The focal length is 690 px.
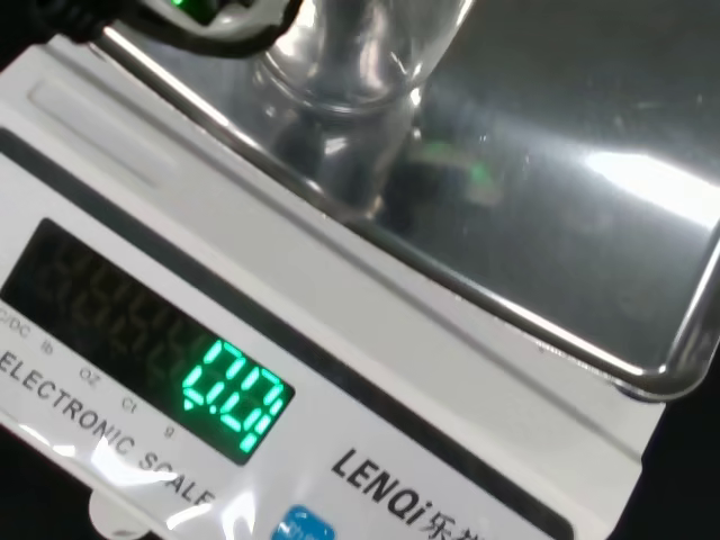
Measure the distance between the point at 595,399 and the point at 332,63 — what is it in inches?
4.27

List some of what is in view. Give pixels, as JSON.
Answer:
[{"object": "clear beaker", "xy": [360, 57]}]

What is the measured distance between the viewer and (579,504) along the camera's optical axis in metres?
0.17

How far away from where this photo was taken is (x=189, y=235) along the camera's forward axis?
173 millimetres

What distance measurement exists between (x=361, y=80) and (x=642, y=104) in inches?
3.00

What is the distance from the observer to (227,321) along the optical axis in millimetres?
172

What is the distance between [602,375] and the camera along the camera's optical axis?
16.1 cm

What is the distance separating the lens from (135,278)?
173 mm

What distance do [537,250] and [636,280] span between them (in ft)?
0.08

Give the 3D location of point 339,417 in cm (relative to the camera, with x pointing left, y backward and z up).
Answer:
(0.6, -17.2, -3.7)

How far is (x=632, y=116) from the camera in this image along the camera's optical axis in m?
0.18

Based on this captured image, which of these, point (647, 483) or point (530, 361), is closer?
point (530, 361)

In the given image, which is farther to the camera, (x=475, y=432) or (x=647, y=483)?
(x=647, y=483)

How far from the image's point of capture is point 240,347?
6.79 inches

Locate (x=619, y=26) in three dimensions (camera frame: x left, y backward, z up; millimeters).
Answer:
(-70, -191, 68)

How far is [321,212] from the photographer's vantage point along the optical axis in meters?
0.17

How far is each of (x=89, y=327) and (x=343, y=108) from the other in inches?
3.35

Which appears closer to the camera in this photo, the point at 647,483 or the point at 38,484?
the point at 38,484
